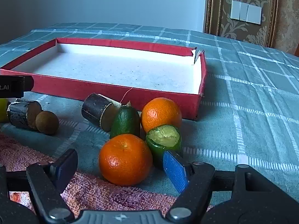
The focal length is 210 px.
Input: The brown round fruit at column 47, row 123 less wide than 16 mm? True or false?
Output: false
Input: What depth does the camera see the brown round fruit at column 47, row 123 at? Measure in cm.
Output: approx. 21.4 cm
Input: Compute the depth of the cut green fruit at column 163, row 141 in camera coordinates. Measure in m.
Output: approx. 0.170 m
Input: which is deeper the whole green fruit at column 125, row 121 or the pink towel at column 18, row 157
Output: the whole green fruit
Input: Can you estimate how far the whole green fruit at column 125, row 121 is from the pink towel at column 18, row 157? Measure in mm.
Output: approx. 106 mm
